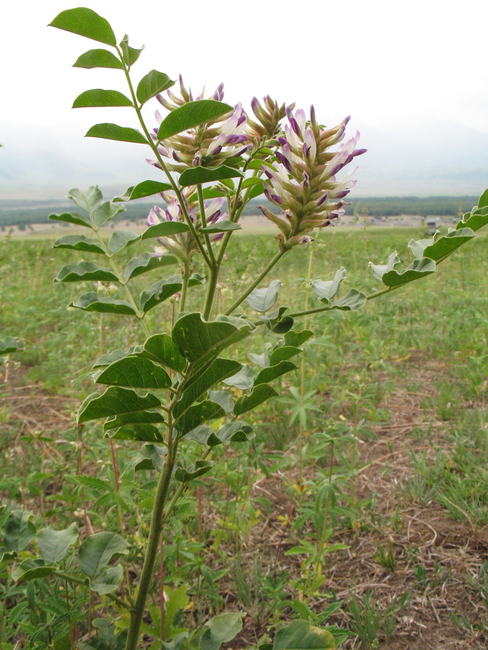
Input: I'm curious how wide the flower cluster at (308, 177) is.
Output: The real width of the flower cluster at (308, 177) is roughly 1.6 inches.
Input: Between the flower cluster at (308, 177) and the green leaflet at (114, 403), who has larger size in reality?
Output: Comparing the real dimensions of the flower cluster at (308, 177) and the green leaflet at (114, 403), the bigger is the flower cluster.
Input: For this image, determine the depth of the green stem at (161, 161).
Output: The green stem at (161, 161) has a depth from the camera of 9.9 inches.
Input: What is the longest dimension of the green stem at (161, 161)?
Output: The estimate for the length of the green stem at (161, 161) is 4.1 inches.
